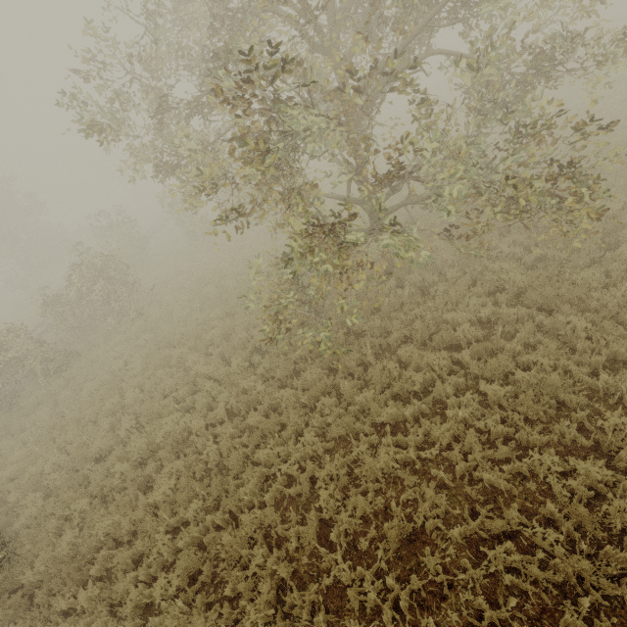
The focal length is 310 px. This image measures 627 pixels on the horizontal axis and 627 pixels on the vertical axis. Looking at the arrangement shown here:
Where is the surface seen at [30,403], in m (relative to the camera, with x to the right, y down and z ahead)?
(-11.26, 3.57, 12.49)

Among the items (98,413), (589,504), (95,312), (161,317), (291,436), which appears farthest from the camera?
(95,312)

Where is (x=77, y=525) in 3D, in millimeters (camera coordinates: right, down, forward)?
(-5866, 5280, 7805)

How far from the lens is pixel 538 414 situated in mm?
5977

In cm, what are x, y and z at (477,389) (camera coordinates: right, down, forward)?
(361, 167, 689)

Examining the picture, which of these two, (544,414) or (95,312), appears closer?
(544,414)

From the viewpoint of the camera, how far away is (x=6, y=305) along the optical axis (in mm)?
27859

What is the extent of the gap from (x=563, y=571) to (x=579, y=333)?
444cm

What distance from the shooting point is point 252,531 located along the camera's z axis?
5848mm

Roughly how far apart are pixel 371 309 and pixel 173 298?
1119 cm

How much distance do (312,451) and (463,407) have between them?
11.0ft

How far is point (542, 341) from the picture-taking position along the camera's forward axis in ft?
23.5

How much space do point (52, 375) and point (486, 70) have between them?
18.1 metres

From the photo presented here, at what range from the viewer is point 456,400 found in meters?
6.60

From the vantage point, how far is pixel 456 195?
209 inches

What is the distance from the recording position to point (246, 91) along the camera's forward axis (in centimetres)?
393

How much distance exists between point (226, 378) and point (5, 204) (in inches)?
1210

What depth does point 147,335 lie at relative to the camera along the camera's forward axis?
43.3 ft

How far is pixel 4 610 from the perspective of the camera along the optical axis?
6.10 m

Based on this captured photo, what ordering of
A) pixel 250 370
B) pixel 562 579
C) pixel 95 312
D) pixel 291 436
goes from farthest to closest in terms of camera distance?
pixel 95 312, pixel 250 370, pixel 291 436, pixel 562 579

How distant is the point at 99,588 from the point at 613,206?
1583cm

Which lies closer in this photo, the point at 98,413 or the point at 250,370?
the point at 250,370

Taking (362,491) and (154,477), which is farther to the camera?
(154,477)
